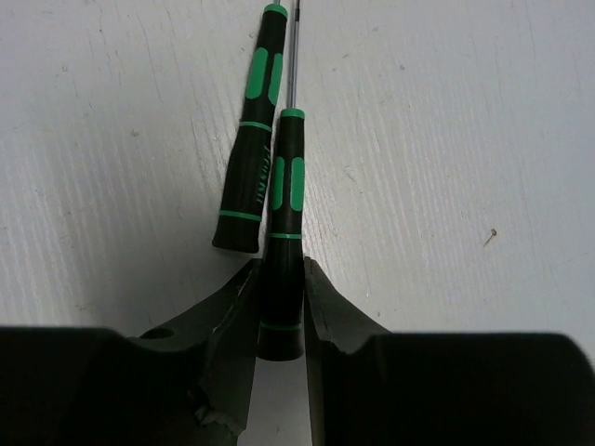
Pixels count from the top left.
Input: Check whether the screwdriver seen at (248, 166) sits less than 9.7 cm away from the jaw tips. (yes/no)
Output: Yes.
